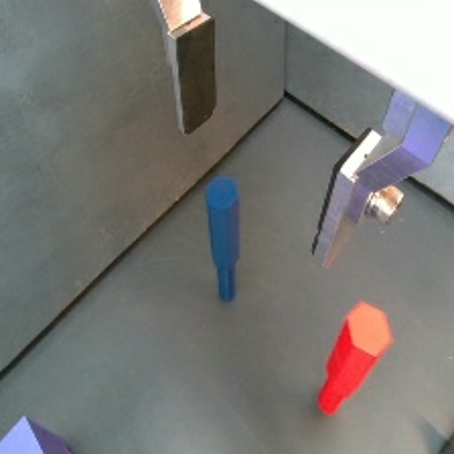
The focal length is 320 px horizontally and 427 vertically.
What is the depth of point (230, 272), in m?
0.26
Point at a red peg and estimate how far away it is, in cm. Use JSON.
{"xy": [363, 337], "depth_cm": 16.0}
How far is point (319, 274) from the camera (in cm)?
29.4
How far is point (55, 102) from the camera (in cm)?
26.6
